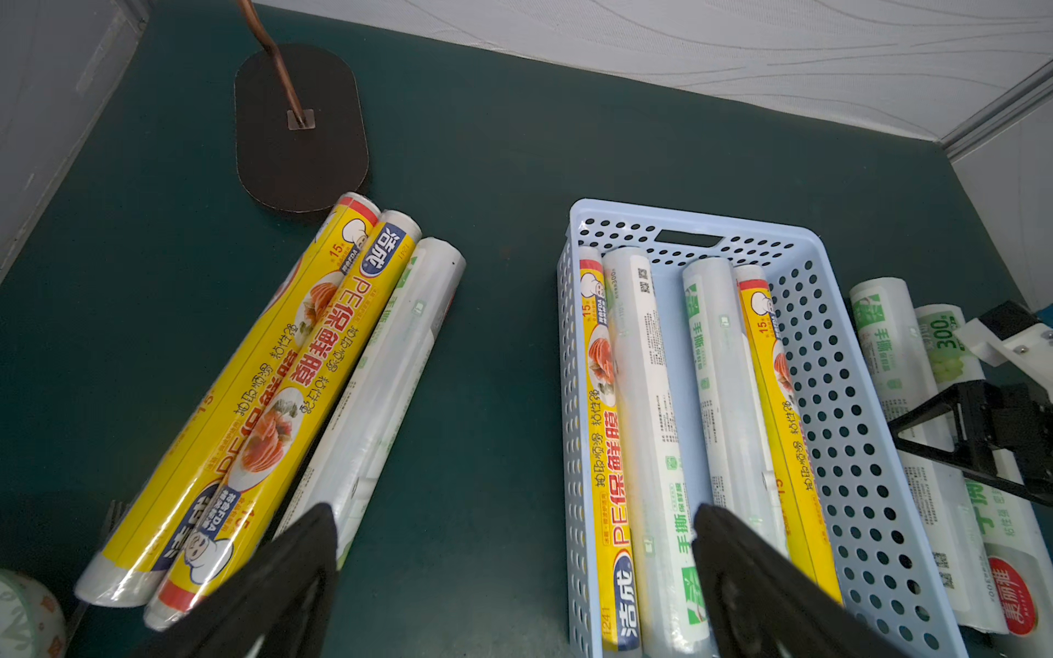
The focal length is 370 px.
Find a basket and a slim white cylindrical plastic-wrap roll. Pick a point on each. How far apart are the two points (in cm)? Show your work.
Basket: pixel (890, 581), depth ~ 28.0 cm
Slim white cylindrical plastic-wrap roll: pixel (674, 622), depth ~ 24.8 cm
Gap across the image ~ 17.7 cm
Depth gap = 28.0 - 24.8 = 3.2 cm
Straight-line distance = sqrt(gap across the image**2 + depth gap**2) = sqrt(17.7**2 + 3.2**2) = 18.0 cm
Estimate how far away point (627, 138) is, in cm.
48.7
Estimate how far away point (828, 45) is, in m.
0.496
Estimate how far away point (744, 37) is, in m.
0.488
